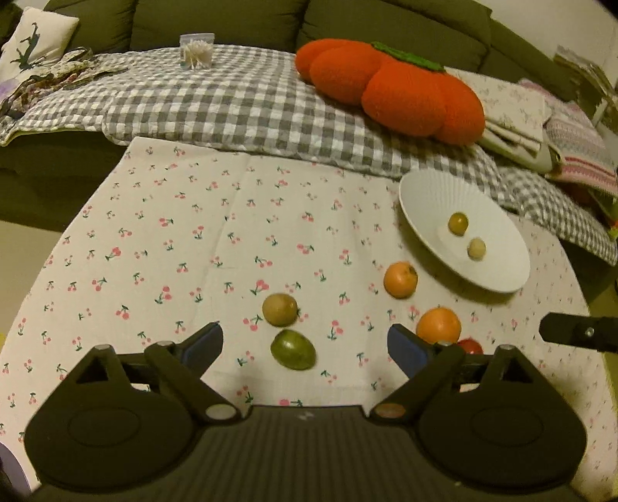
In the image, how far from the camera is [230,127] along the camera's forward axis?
1.184 feet

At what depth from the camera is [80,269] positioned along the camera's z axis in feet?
0.722

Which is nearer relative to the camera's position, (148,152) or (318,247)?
(318,247)

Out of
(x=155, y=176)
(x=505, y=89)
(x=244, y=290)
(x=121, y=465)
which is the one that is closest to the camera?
(x=121, y=465)

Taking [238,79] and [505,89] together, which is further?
[505,89]

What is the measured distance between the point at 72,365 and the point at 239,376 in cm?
14.6

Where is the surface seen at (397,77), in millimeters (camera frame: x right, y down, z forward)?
(132, -261, 338)

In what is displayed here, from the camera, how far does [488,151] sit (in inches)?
22.54

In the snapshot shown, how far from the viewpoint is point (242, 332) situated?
225 mm

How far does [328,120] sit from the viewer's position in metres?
0.385

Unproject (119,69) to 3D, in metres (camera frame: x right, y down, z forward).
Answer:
(-0.465, -0.474, 0.487)

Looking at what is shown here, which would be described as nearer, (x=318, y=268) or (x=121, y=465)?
(x=121, y=465)

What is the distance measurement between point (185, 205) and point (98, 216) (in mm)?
108

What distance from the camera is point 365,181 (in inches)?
15.25

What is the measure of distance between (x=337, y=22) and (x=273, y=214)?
733mm

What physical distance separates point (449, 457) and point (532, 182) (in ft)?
2.254

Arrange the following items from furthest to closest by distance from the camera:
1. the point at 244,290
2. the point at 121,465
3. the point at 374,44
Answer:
1. the point at 374,44
2. the point at 244,290
3. the point at 121,465

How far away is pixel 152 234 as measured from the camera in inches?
10.45

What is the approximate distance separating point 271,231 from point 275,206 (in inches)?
1.65

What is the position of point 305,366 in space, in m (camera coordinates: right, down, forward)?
(0.000, 0.081, 0.208)

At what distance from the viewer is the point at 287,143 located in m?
0.373

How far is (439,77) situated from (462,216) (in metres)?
0.247

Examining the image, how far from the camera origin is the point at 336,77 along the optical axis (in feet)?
1.167
